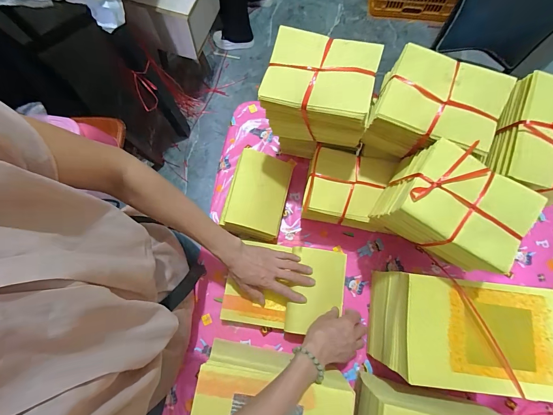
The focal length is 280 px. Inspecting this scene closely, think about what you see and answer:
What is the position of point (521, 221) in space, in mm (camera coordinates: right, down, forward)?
(333, 20, 386)

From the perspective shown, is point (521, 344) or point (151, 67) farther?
point (151, 67)

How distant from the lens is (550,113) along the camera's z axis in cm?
42.0

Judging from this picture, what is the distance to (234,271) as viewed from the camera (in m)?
0.504

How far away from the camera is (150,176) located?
39.3 centimetres

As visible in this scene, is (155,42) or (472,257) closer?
(472,257)

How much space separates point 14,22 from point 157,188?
148.9cm

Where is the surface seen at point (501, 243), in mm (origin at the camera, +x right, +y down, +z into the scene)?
(298, 48, 377)

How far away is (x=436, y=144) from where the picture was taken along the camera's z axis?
399 millimetres

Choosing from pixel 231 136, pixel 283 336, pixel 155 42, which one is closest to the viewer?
pixel 283 336

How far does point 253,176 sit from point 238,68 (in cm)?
121.9

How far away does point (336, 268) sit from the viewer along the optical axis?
55.4cm

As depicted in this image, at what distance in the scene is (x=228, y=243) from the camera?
1.584ft

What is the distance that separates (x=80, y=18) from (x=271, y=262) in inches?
57.15

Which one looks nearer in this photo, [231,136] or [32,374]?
[32,374]

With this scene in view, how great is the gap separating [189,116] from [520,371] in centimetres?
155.4

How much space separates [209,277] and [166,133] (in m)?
1.269

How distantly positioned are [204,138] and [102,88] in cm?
57.4

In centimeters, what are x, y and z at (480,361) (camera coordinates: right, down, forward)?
(30.3, 23.0, 42.3)

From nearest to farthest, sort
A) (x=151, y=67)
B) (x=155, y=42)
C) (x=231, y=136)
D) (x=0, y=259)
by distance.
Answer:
(x=0, y=259) < (x=231, y=136) < (x=151, y=67) < (x=155, y=42)

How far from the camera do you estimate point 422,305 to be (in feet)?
1.465

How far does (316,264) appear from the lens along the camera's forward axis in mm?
559

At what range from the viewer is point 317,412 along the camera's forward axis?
42.0cm
